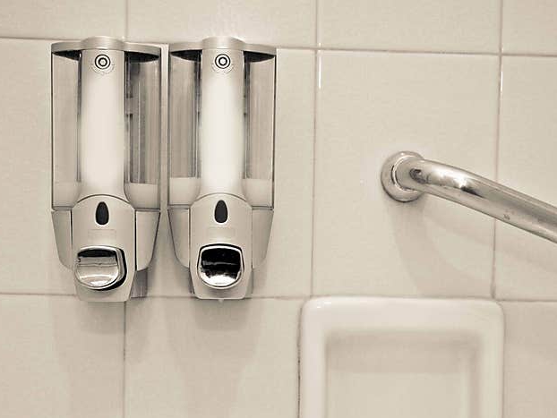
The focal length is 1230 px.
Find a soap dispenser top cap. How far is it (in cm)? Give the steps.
Pixel: (221, 46)
Edges: (168, 46), (275, 48)
Span in pixels = √((275 - 168)² + (48 - 46)²) = 107 px
Real span ≈ 8.2 cm
Depth = focal length × real span / span in pixels = 1230 × 8.2 / 107 = 94.3 cm
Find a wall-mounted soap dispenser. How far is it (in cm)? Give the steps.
Pixel: (105, 164)
Edges: (105, 37), (107, 300)
Span in pixels = √((107 - 105)² + (300 - 37)²) = 263 px
Real span ≈ 20.5 cm
Depth = focal length × real span / span in pixels = 1230 × 20.5 / 263 = 95.9 cm
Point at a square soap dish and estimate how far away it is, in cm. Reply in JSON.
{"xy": [401, 406], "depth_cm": 103.9}
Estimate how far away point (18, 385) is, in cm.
101.4
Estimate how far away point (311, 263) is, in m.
1.024
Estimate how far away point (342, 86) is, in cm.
101.7
